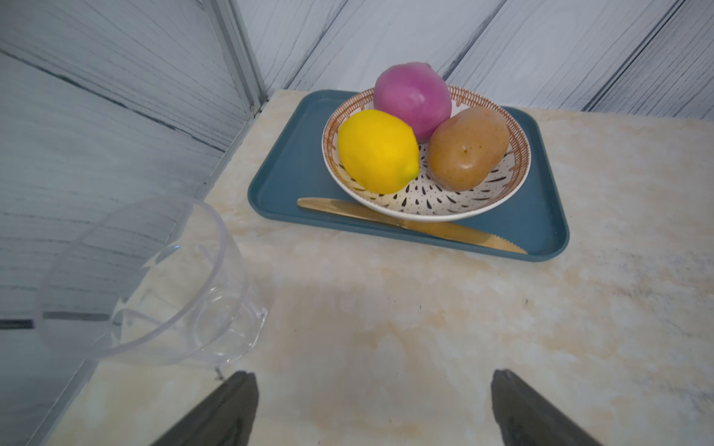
Fingertips to the small white patterned ceramic bowl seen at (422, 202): how far in centimetres?

17.0

